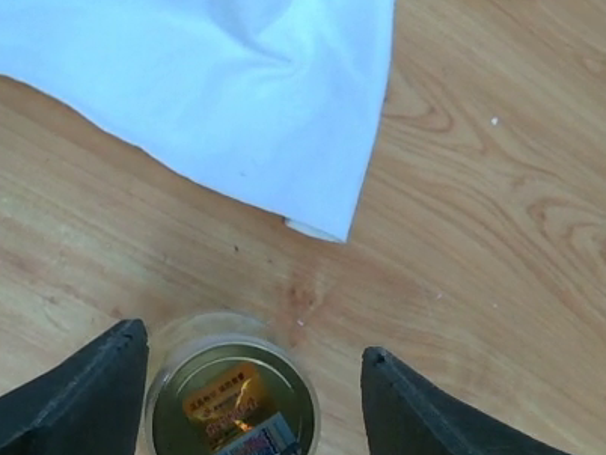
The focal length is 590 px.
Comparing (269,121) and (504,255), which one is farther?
(504,255)

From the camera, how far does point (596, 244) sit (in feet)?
0.873

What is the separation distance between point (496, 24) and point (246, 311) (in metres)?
0.162

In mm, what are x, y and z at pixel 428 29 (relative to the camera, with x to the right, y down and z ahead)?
(51, -82, 257)

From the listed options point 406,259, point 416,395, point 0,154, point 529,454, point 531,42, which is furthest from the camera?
point 531,42

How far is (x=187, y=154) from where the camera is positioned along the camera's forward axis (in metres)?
0.219

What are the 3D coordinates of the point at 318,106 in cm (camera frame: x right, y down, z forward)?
(0.5, -4.5, 22.8)

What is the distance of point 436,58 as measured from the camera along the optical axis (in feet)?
0.842

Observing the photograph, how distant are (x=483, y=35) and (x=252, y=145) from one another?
0.375 ft

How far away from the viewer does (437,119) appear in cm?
25.3

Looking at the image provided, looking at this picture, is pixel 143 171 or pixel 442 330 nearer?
pixel 143 171

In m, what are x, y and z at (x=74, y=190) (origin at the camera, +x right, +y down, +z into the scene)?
(-0.084, -0.014, 0.212)

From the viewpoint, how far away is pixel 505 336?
250 mm

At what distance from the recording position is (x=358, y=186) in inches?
9.07

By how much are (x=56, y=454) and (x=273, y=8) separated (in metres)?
0.180

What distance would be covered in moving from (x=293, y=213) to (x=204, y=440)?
0.117m

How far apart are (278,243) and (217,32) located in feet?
0.266

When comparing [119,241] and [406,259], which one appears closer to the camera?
[119,241]

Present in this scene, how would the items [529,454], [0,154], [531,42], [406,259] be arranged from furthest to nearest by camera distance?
[531,42]
[406,259]
[0,154]
[529,454]

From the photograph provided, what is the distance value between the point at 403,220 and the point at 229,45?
0.314 feet

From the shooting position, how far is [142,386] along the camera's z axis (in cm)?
13.7

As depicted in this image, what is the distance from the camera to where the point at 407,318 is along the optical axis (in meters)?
0.240

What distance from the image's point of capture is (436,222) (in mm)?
248
